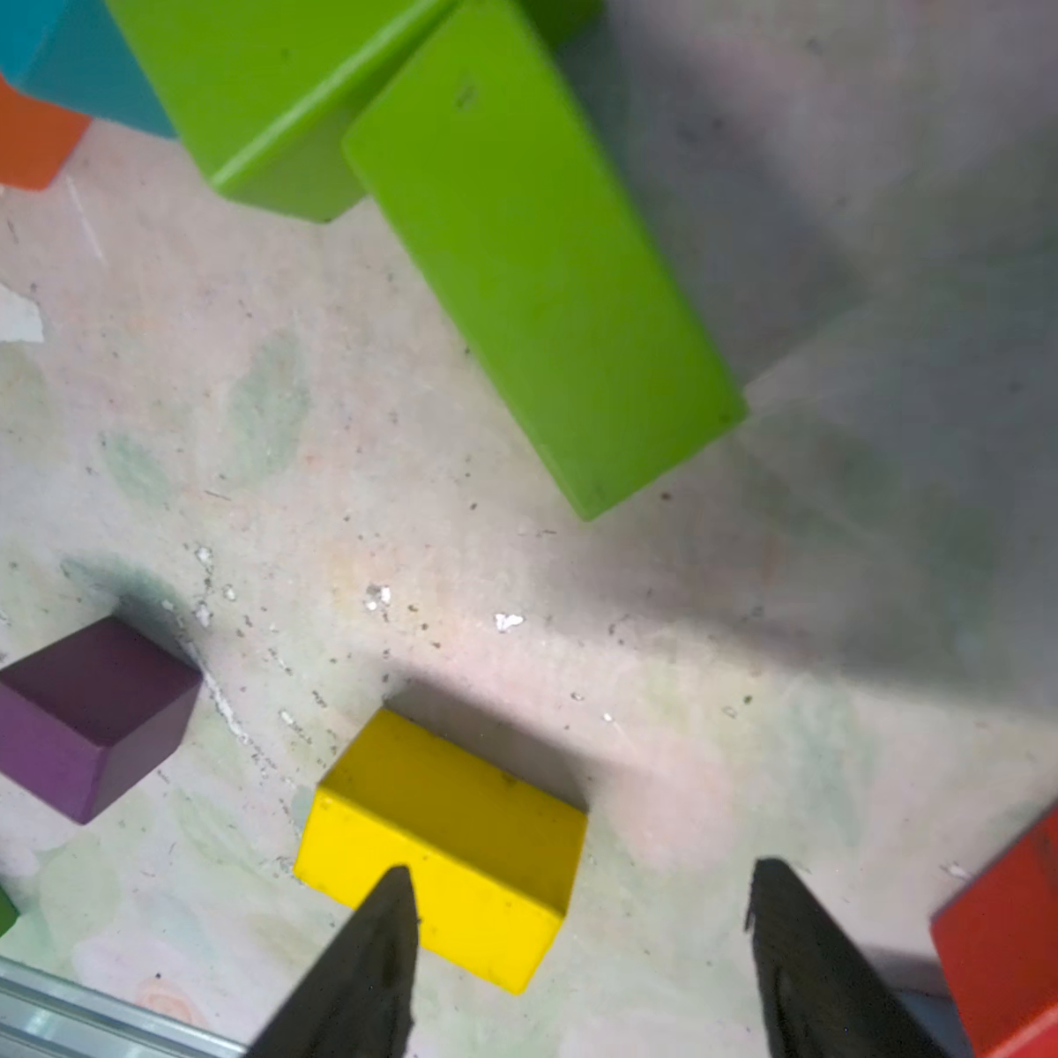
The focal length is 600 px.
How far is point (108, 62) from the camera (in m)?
0.092
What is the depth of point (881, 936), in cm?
14.2
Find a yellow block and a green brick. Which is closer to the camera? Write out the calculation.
Yellow block: pixel (419, 806), depth ≈ 13.0 cm
Green brick: pixel (484, 170), depth ≈ 8.0 cm
Comparison: 8.0 < 13.0
Closer: green brick
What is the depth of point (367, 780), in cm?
13.0
